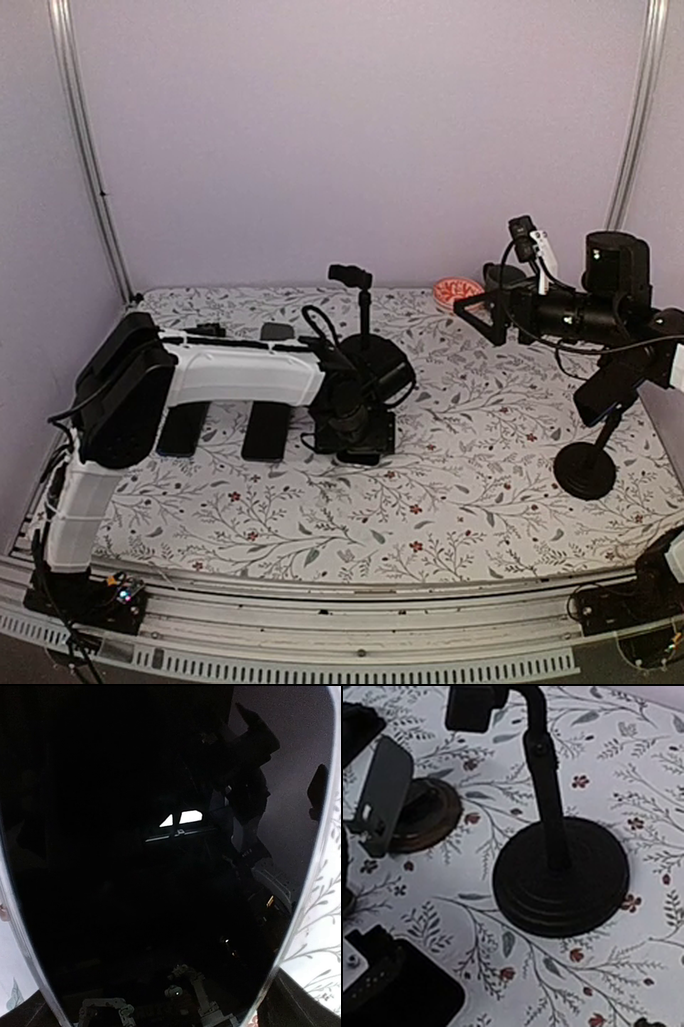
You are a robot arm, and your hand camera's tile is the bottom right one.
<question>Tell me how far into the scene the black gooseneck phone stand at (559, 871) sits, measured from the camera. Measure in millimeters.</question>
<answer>448 mm</answer>
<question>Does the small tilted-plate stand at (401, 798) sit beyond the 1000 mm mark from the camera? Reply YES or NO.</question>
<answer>NO</answer>
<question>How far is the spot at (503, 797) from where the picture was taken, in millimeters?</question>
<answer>534 mm</answer>
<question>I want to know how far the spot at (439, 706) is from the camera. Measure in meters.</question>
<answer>0.644 m</answer>
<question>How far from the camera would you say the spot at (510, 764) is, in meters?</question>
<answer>0.562 m</answer>
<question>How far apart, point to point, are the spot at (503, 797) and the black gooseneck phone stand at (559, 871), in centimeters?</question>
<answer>11.9 cm</answer>
